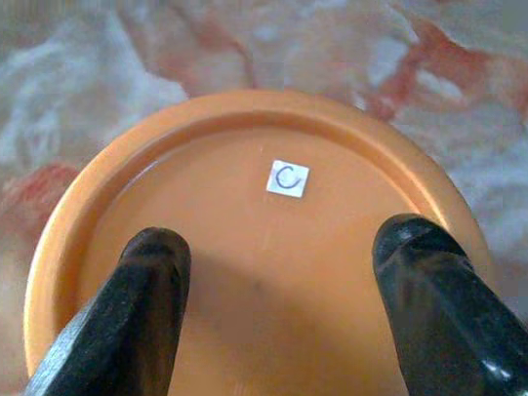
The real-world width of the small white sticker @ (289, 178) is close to 1 centimeter.
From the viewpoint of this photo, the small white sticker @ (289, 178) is 12 centimeters away.
